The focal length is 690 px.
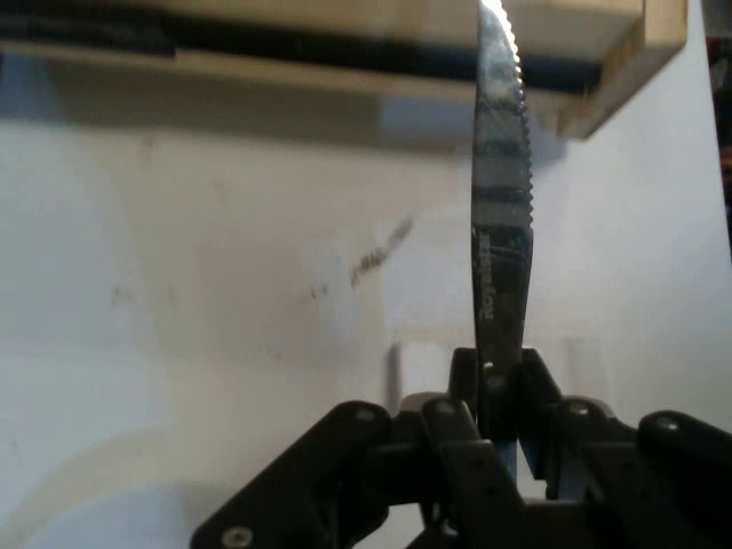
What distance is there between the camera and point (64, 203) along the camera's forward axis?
348 mm

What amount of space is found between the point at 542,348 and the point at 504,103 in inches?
7.38

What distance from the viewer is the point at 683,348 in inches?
14.00

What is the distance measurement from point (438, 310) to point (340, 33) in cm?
14.2

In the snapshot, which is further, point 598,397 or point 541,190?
point 541,190

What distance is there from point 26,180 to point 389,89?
0.19m

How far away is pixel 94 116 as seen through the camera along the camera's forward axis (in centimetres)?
35.8

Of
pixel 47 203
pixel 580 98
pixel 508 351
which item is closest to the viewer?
pixel 508 351

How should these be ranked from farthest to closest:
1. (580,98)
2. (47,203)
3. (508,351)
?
(47,203)
(580,98)
(508,351)

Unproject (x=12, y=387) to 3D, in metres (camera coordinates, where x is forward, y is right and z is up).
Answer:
(0.331, -0.168, -0.054)

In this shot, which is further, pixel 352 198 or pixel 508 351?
pixel 352 198

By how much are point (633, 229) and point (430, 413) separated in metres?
0.27

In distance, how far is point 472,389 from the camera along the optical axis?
6.55 inches

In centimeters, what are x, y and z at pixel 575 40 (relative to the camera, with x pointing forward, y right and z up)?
(28.1, 8.4, 9.4)

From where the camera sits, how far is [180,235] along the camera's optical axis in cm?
34.9

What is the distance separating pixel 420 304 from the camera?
35.1 cm

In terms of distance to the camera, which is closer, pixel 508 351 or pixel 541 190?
pixel 508 351

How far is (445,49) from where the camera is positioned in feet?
0.98

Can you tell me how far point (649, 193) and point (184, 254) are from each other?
0.24 meters

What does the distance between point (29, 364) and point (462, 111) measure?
25.2 centimetres

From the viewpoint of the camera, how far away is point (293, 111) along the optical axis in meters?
0.36

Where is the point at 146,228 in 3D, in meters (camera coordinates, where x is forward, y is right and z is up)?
(0.349, -0.110, 0.023)

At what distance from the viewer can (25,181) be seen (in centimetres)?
34.9
